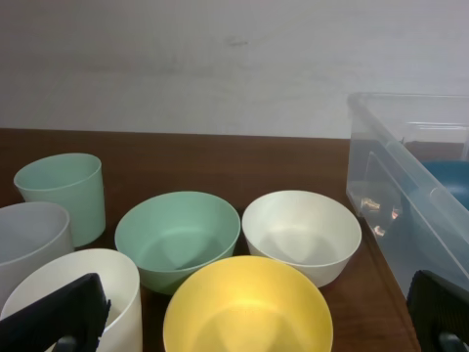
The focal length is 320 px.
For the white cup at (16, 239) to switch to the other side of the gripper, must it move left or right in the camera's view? right
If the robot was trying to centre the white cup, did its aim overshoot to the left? no
